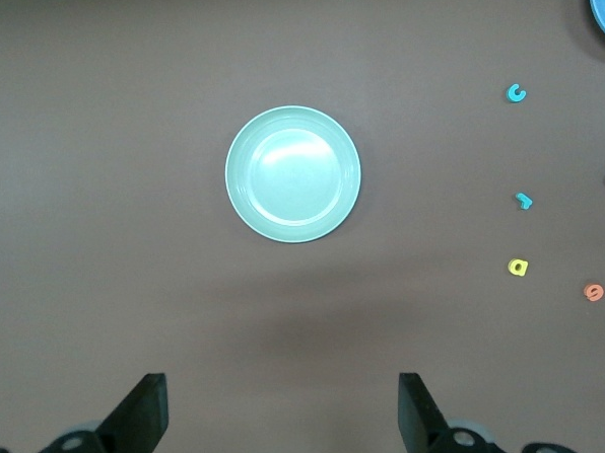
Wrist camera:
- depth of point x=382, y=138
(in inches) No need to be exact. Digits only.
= 23
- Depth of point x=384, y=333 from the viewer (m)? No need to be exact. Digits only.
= 0.62
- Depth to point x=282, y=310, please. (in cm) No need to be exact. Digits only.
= 62
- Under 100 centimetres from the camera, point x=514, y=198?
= yes
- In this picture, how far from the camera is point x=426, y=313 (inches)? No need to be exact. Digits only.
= 24
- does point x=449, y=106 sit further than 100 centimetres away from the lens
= no
